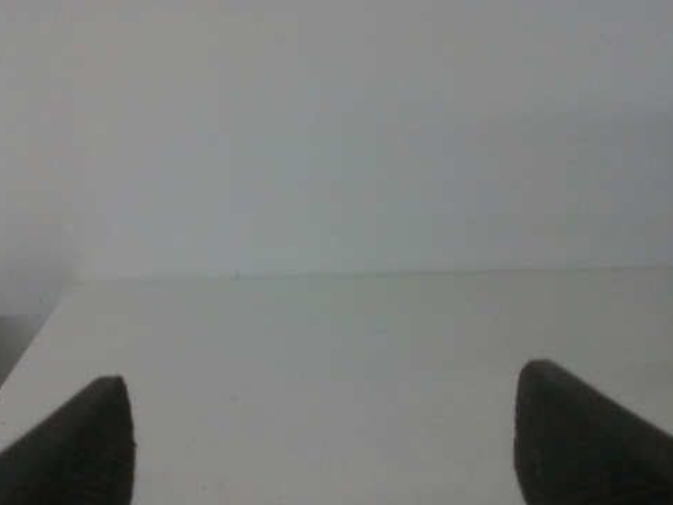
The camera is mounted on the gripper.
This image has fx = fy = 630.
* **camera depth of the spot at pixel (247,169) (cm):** 61.6
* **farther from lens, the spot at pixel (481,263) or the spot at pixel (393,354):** spot at pixel (481,263)
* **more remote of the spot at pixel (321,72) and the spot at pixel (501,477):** spot at pixel (321,72)
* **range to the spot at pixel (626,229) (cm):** 66.6
